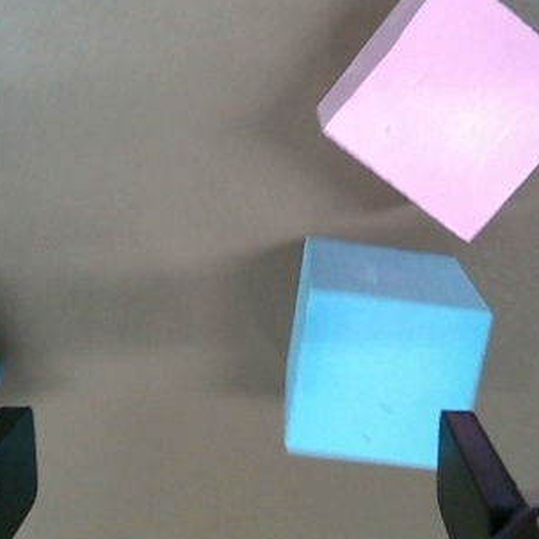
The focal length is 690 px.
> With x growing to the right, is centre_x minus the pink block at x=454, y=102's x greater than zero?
No
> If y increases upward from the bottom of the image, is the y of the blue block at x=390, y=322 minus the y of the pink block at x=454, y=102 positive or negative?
Negative
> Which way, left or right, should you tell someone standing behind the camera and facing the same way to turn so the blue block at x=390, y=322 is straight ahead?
Right
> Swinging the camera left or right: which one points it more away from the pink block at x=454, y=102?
Left
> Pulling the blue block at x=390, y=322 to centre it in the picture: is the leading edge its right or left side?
Left
